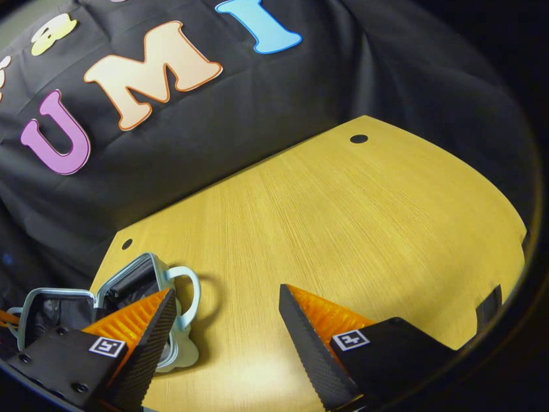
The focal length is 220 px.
[request] So how far away from us is the suitcase located at (132, 278) in this picture?
A: 39.8 centimeters
B: 72.7 centimeters
[reply] A
[request] Is the separation between pixel (192, 116) and the camera under 20 centimeters?
A: No
B: Yes
[reply] A
[request] What's the z-distance of pixel (87, 273) from the camera?
A: 117.5 centimeters
B: 75.9 centimeters
[reply] B
[request] What's the distance to pixel (171, 249) from the camera position?
A: 123.8 centimeters
B: 81.8 centimeters
C: 54.0 centimeters
D: 35.6 centimeters
[reply] C
[request] Compute the depth of pixel (360, 118) in camera coordinates.
A: 75.5 centimeters
B: 128.9 centimeters
[reply] A
[request] Need depth of pixel (146, 259) from the camera.
A: 40.5 centimeters
B: 28.6 centimeters
[reply] A
